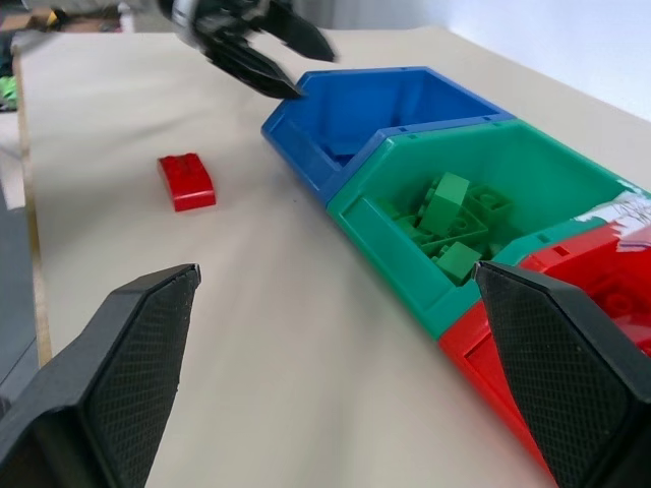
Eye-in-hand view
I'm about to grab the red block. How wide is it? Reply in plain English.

Somewhere near 3.2 cm.

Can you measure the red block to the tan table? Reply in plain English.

I'd say 14.2 cm.

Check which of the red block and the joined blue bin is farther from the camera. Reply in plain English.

The joined blue bin is further.

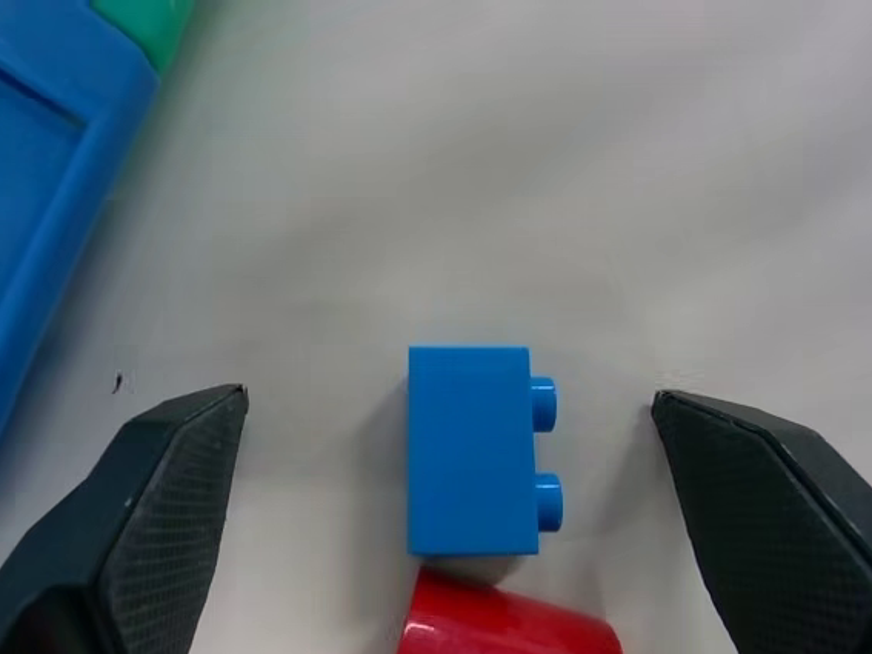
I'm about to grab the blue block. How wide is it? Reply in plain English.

Somewhere near 1.8 cm.

